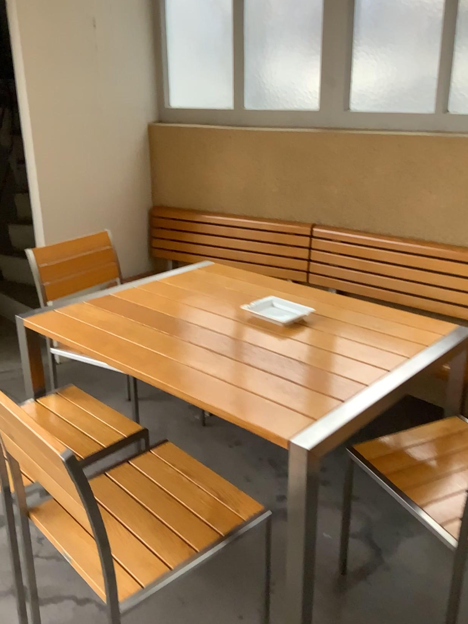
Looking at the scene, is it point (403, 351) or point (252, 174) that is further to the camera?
point (252, 174)

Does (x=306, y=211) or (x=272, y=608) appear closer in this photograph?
(x=272, y=608)

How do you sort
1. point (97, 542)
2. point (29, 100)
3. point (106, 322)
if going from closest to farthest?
point (97, 542)
point (106, 322)
point (29, 100)

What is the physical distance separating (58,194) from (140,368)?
5.86 feet

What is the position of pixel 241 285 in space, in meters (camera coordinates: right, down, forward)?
(0.03, -0.10, 2.30)

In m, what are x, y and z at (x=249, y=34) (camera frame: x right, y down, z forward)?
(0.08, -1.46, 3.15)

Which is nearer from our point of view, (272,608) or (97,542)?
(97,542)

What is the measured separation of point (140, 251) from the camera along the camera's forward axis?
3.71m

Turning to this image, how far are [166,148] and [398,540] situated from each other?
241 centimetres

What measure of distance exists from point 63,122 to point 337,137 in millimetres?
1373

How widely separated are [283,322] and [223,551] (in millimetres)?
770

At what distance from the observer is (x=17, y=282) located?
165 inches

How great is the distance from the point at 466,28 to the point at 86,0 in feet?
5.99

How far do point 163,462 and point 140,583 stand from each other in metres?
0.42

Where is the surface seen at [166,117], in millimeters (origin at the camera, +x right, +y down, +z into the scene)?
(-388, -1122, 3481)

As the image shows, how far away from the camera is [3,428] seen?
1.34m

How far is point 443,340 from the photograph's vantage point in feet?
6.11

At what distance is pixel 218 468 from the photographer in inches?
95.0

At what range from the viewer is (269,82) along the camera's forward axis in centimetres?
318

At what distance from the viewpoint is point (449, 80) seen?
104 inches

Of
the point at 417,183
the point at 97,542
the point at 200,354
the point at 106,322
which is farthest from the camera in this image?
the point at 417,183

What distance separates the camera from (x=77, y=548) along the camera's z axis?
141 cm

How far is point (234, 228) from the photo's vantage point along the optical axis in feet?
10.9
